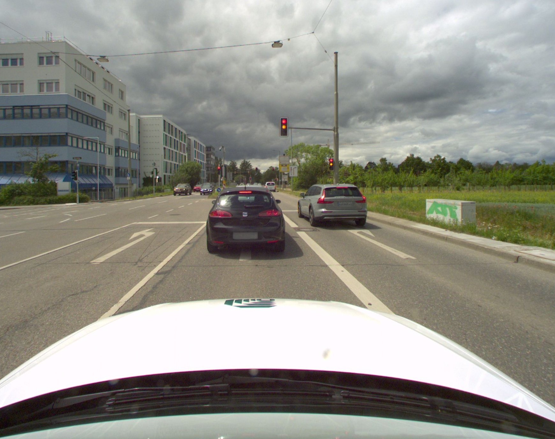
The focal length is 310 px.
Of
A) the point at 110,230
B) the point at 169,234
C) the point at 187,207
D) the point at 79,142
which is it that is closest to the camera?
the point at 169,234

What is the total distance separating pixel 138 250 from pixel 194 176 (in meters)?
53.4

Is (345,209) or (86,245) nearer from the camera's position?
(86,245)

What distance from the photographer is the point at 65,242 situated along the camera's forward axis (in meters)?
8.07

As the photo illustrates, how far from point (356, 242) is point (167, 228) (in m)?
6.17

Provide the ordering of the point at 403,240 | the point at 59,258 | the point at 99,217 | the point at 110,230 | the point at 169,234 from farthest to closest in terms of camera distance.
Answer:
the point at 99,217 > the point at 110,230 > the point at 169,234 > the point at 403,240 > the point at 59,258

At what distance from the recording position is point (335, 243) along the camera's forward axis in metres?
7.99

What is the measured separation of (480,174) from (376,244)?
2493 inches

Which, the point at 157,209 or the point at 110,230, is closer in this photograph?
the point at 110,230

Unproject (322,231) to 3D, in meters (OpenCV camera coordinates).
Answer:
(1.31, 0.33, 9.79)

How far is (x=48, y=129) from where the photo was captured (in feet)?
119

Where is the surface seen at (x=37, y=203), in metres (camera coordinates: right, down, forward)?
(-23.59, -1.46, 27.90)

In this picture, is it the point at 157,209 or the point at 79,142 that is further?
the point at 79,142

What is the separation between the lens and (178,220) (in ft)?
41.8

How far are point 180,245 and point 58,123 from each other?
135 ft

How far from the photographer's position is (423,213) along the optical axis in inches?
452

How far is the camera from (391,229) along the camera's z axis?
10.3 meters

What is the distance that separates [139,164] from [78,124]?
2152 cm

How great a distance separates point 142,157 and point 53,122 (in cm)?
3823

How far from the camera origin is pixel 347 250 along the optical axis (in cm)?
721

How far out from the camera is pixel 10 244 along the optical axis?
7.89m

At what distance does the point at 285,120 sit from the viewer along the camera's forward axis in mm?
21248

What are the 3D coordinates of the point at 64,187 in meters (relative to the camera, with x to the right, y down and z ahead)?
(-22.32, -3.27, 29.81)
